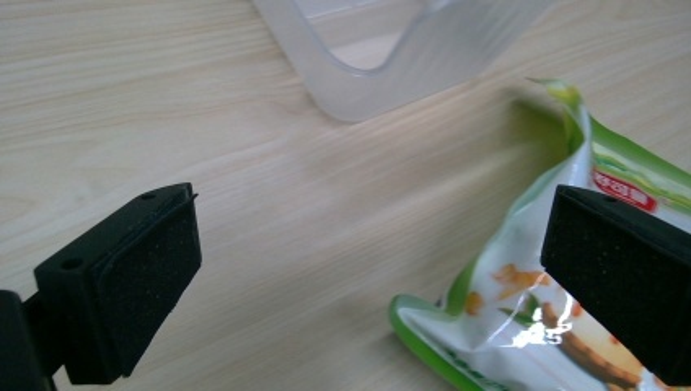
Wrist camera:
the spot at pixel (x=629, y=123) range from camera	26.1cm
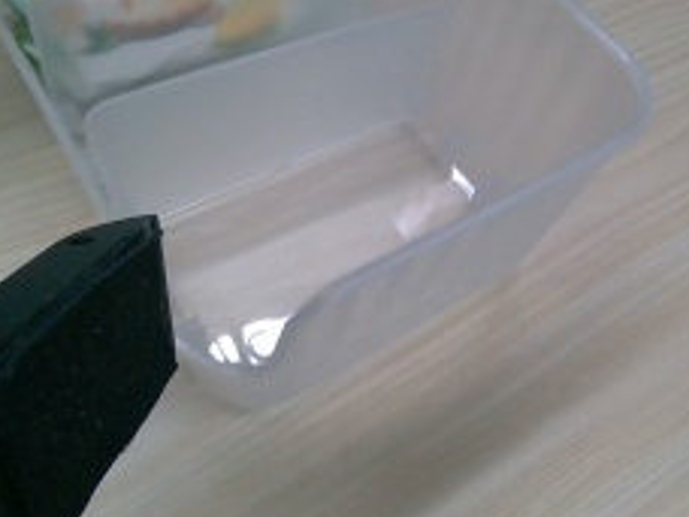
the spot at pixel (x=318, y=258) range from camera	24.6cm
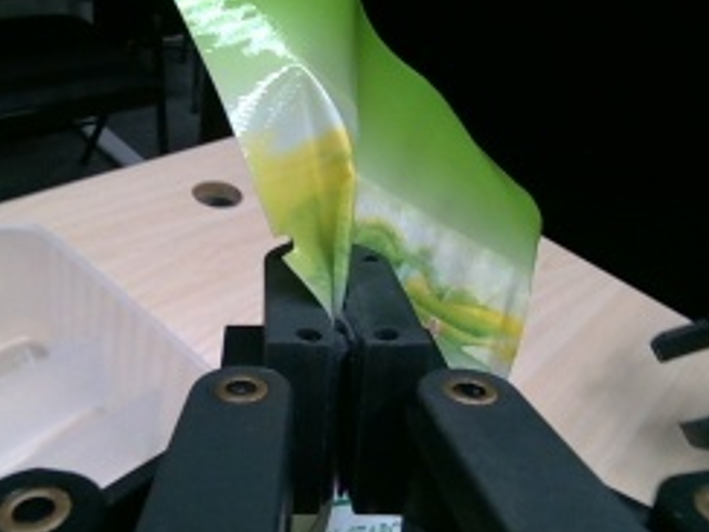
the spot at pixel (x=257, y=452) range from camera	6.3cm
